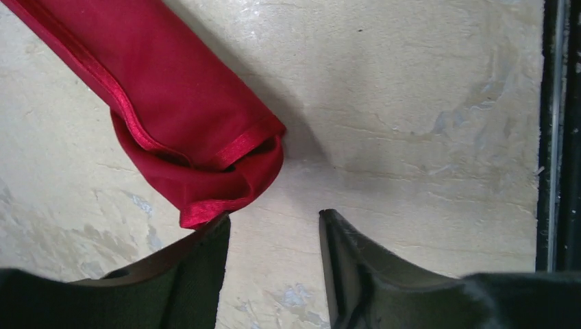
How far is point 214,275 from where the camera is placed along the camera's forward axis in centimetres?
11.8

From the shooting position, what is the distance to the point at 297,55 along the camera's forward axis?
0.140 metres

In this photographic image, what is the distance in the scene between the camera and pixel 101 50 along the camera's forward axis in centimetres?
15.0

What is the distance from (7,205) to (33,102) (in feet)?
0.494

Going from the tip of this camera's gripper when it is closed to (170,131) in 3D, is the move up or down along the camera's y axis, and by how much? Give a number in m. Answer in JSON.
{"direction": "up", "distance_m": 0.043}

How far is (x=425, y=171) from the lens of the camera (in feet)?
0.483

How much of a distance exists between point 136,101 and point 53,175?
0.518 ft

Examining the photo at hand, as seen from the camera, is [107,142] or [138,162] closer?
[138,162]

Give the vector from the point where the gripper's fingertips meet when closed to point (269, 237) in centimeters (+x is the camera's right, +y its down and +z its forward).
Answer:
(-0.9, 2.3, 5.2)

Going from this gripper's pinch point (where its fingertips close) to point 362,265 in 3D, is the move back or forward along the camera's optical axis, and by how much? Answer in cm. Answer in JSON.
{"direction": "back", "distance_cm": 6.3}

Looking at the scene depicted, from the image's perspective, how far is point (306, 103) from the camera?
150 mm

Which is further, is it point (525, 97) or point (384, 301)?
point (525, 97)

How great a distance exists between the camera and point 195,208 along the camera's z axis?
140 mm

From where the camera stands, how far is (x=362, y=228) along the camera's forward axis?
0.174 m

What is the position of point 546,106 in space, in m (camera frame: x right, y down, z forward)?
(0.103, -0.025, 0.119)

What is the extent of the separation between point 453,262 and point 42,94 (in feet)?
0.950

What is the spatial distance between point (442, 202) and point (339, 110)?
0.236 feet

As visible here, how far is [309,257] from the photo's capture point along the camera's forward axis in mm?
197

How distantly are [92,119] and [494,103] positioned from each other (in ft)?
0.778

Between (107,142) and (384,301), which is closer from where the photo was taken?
(384,301)

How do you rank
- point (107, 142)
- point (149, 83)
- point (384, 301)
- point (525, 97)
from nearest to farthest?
1. point (384, 301)
2. point (525, 97)
3. point (149, 83)
4. point (107, 142)

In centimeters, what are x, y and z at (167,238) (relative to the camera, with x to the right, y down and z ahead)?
(-10.2, 5.7, 23.5)

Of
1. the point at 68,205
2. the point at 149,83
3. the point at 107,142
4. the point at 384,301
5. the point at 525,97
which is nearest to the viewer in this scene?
the point at 384,301

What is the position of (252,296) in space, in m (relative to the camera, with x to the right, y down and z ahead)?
(-0.034, 0.104, 0.236)

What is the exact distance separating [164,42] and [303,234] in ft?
0.436

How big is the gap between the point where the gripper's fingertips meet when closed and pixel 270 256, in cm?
7.1

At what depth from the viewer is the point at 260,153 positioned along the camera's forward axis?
0.143 meters
